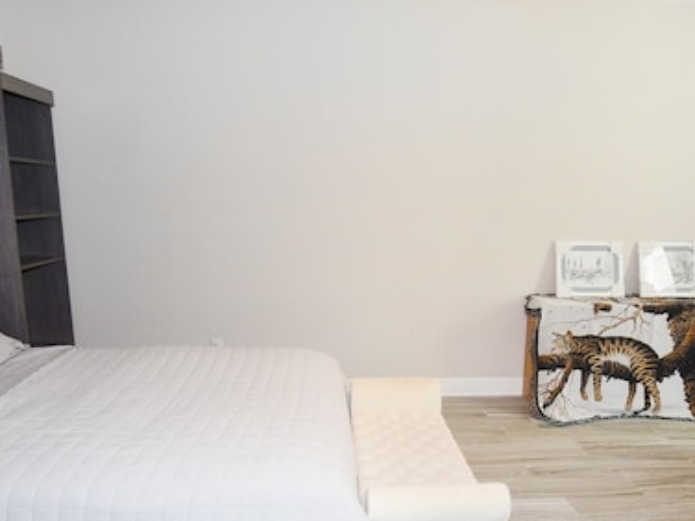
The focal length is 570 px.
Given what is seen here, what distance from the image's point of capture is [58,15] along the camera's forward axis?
11.5ft

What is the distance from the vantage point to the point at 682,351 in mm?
3463

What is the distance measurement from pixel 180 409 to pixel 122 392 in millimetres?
323

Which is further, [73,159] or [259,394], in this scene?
[73,159]

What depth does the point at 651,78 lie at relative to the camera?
3.74 metres

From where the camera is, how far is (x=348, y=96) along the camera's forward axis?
12.0 ft

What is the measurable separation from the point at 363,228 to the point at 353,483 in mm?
2253

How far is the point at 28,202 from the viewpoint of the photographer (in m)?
3.58

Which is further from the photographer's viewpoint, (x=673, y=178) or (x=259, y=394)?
(x=673, y=178)

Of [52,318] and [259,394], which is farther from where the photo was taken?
[52,318]

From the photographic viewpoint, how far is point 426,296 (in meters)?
3.84

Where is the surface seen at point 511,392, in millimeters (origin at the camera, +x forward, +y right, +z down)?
(3924, 1155, 939)

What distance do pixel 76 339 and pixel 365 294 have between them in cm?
194

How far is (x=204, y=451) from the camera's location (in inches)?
67.0

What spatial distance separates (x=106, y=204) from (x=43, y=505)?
8.16 ft

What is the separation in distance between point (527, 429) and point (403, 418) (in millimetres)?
1235

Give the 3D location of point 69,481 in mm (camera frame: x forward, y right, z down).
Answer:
(1553, -784, 624)

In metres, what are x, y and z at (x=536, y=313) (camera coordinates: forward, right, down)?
(3.57, 1.20, 0.34)

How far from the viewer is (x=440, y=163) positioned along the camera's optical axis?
3740mm

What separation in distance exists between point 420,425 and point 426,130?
6.68ft

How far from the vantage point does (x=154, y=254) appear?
372cm
